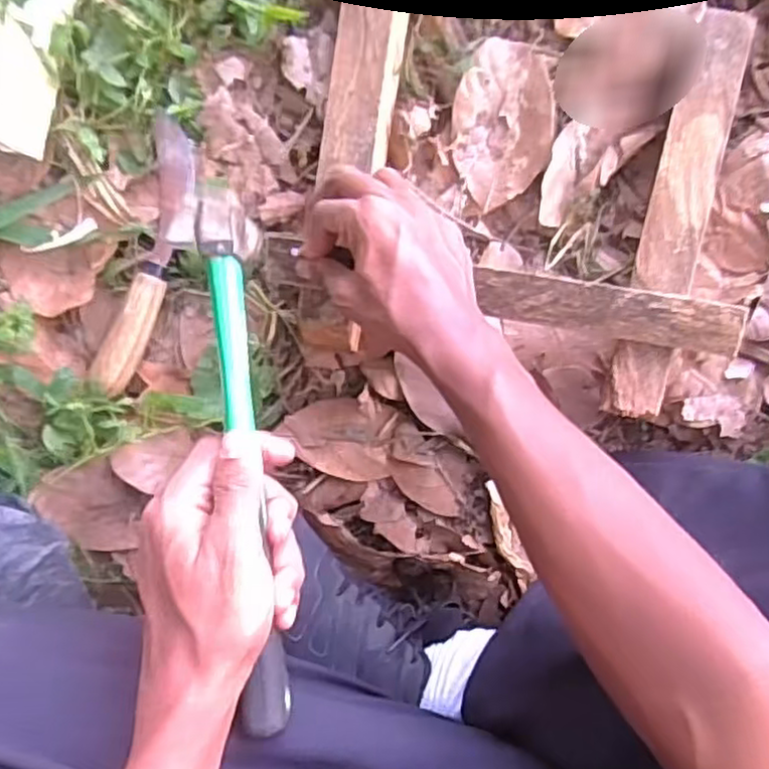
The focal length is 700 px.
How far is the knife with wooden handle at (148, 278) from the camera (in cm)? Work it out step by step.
Edge pixels: (180, 126), (109, 394)
Actual size ≈ 19.1 cm
Size in pixels = √((180 - 109)² + (394 - 126)²) = 277 px
Distance = focal length · actual size / size in pixels = 700 · 19.1 / 277 = 48.3 cm
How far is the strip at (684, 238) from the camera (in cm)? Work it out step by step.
Edge pixels: (728, 10), (627, 416)
Actual size ≈ 27.2 cm
Size in pixels = √((728 - 627)² + (416 - 10)²) = 418 px
Distance = focal length · actual size / size in pixels = 700 · 27.2 / 418 = 45.6 cm
